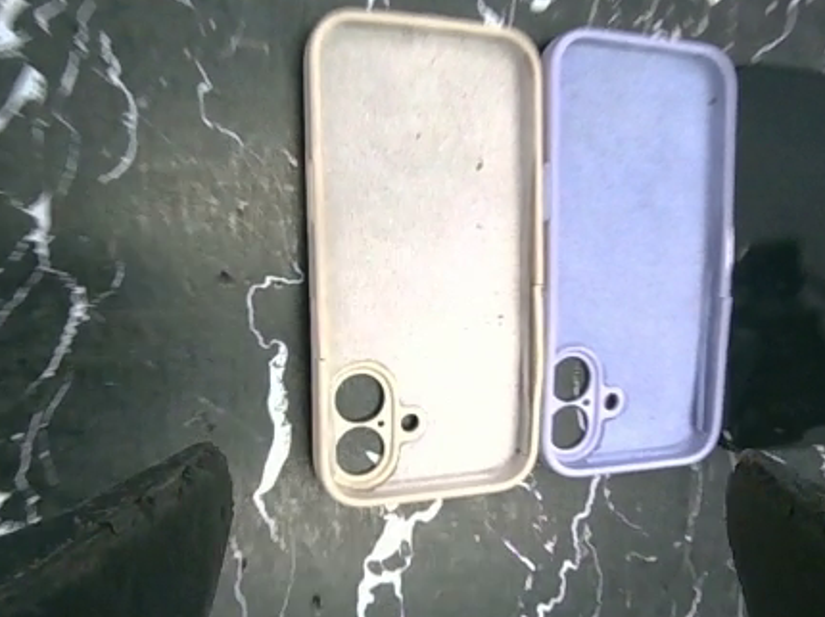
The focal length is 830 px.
(1) Guess the length of the empty lavender case seen at (637,253). Answer in a sentence.
Solution: A ruler laid along the empty lavender case seen at (637,253) would read about 15.3 centimeters.
(2) Along the viewing direction, how far away is the empty beige case seen at (424,253)? Answer in a sentence.
Solution: The photo places the empty beige case seen at (424,253) at a depth of 26.8 centimeters.
(3) Please report the distance between the lens and the empty lavender case seen at (637,253). Answer in a sentence.
Solution: The distance from the camera to the empty lavender case seen at (637,253) is 29.7 centimeters.
